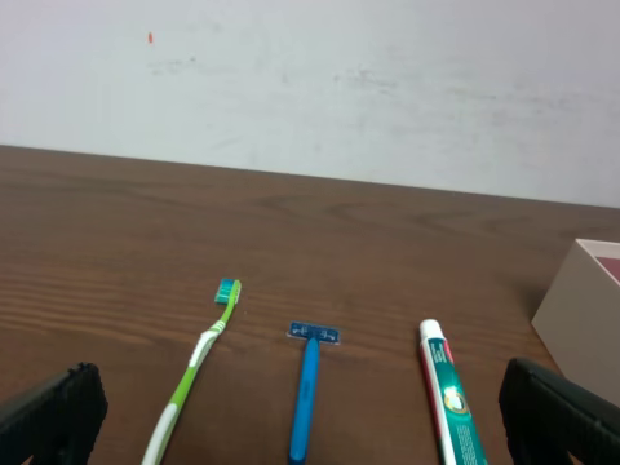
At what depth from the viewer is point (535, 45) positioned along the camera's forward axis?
0.53 meters

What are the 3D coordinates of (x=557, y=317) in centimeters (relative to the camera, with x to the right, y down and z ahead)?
(20.7, 7.1, 35.7)

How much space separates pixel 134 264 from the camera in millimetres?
392

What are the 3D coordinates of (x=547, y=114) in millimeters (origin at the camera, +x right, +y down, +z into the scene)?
(320, -160, 577)

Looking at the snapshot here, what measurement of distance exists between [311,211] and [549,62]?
35.8 centimetres

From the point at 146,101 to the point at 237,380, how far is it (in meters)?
0.43

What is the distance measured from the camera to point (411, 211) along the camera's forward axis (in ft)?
1.84

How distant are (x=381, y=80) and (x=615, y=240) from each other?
1.211ft

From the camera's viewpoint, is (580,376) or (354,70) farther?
(354,70)

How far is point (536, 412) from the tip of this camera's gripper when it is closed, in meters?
0.05

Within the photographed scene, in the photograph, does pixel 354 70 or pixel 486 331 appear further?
pixel 354 70

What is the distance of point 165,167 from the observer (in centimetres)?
59.0

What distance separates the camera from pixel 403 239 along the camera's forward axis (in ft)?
1.62

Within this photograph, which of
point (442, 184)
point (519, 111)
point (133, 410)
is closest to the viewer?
point (133, 410)

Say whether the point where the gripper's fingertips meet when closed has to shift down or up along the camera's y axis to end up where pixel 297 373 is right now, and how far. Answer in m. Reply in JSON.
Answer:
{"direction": "down", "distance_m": 0.069}

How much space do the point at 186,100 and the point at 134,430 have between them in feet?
1.45

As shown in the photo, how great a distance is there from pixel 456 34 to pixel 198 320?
0.46 m

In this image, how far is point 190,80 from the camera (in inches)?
21.78

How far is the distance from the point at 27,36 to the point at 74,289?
0.39 metres

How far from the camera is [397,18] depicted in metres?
0.52

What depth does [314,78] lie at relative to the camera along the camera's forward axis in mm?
552

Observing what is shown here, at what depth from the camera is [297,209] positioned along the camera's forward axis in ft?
1.73

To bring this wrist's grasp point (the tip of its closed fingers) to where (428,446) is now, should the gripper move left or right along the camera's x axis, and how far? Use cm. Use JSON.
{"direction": "right", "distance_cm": 8.0}

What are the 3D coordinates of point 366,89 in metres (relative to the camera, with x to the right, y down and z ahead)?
(0.074, -0.189, 0.560)

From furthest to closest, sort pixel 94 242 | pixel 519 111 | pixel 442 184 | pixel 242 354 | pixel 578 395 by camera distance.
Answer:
1. pixel 442 184
2. pixel 519 111
3. pixel 94 242
4. pixel 242 354
5. pixel 578 395

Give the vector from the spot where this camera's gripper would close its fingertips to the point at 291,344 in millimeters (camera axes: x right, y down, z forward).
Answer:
(-10, 54, 235)
